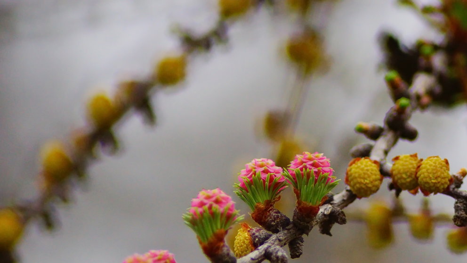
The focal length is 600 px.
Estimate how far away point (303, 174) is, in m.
0.129
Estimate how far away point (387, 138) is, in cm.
15.8
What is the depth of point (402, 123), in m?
0.159
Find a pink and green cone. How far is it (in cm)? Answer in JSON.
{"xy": [309, 186], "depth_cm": 12.8}
